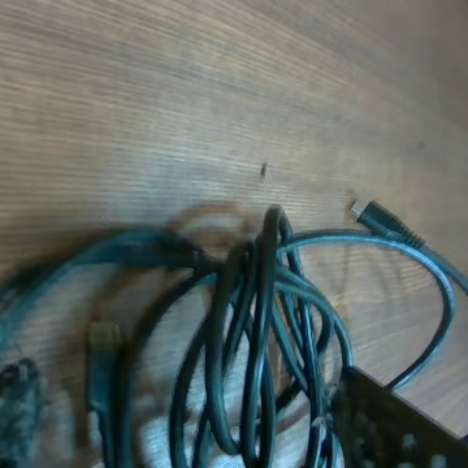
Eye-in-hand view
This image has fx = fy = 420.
For the fingertips to be even with the small plug at pixel (372, 215), the arm must advance 6.7 inches.
The left/right gap between the gripper fingers and the small plug at pixel (372, 215) measures 4.4 inches to the right.
